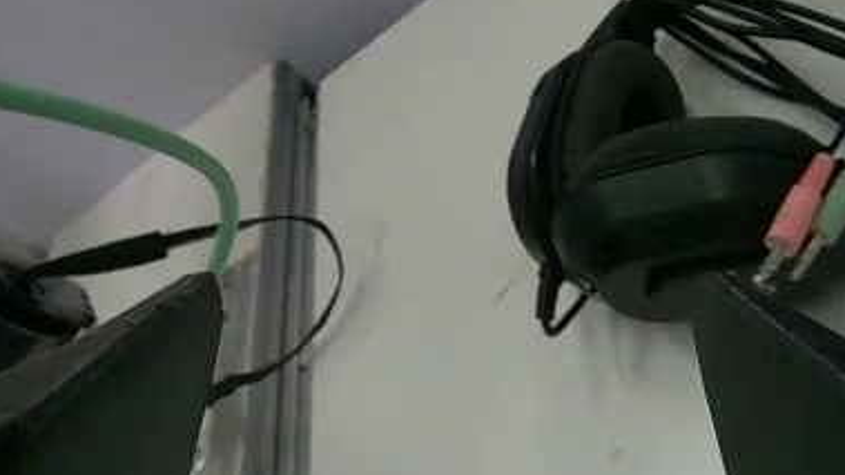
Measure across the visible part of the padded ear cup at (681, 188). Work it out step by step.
Real size ≈ 6.9 cm
Opposite edges: (615, 308), (721, 117)
Size in the image = √((721 − 615)² + (308 − 117)²) = 218 px
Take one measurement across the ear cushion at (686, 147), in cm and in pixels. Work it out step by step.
Real size ≈ 6.5 cm
Opposite edges: (584, 160), (805, 133)
Size in the image = √((805 − 584)² + (160 − 133)²) = 223 px
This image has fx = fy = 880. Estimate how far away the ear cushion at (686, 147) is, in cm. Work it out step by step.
Distance from the camera = focal length × real size ÷ size in the image = 880 × 6.5 ÷ 223 = 25.7 cm
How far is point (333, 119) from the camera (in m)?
0.563
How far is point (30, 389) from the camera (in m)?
0.091
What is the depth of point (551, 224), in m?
0.288
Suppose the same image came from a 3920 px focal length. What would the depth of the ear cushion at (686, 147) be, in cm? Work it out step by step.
Distance from the camera = focal length × real size ÷ size in the image = 3920 × 6.5 ÷ 223 = 114.3 cm
